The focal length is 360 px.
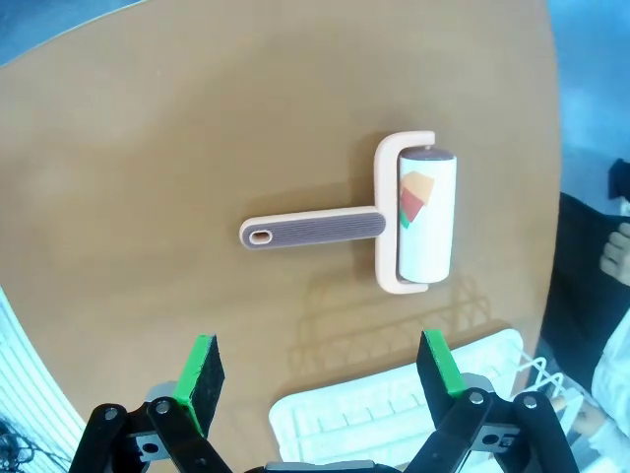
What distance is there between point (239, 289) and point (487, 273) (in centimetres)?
25.3

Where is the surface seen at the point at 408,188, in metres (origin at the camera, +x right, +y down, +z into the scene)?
(0.070, -0.040, 0.260)

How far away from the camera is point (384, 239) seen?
11.30 inches

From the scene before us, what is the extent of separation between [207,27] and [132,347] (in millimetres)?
288

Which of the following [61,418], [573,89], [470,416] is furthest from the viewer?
[573,89]

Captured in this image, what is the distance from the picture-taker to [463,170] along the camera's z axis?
30.0 centimetres

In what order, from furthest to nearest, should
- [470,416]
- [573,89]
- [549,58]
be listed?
[573,89]
[549,58]
[470,416]

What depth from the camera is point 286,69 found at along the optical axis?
24.3cm

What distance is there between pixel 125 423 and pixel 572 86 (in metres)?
1.698

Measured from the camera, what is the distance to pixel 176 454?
0.075 m

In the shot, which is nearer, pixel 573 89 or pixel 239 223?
pixel 239 223

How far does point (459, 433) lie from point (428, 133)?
0.773 ft

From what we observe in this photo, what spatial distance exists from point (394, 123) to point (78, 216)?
271mm

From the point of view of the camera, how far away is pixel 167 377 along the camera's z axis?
12.70 inches

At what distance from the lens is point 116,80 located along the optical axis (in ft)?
0.722

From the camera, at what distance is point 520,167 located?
1.016 ft

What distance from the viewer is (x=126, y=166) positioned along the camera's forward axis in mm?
246

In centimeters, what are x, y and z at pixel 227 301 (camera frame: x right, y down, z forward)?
(-7.6, 5.1, 30.3)

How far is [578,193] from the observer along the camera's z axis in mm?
1306

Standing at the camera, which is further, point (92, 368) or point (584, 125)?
point (584, 125)

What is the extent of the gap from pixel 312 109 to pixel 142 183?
143 mm

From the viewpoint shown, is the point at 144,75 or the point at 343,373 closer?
the point at 144,75

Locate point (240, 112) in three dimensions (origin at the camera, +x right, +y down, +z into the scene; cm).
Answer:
(-5.5, -9.6, 24.9)
